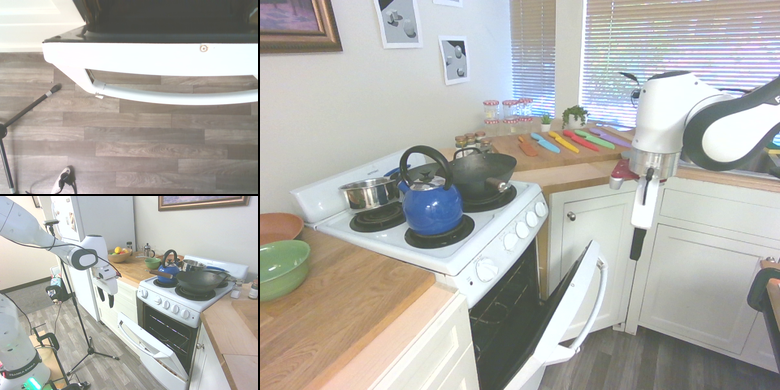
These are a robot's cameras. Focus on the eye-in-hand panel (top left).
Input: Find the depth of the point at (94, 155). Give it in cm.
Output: about 106.6 centimetres
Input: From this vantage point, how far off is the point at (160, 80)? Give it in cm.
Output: about 113.4 centimetres
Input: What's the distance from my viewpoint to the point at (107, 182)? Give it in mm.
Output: about 1060 millimetres
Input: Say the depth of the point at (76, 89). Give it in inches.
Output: about 42.5 inches
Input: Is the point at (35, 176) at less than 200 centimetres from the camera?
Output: yes
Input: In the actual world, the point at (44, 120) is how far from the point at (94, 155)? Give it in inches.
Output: about 10.5 inches
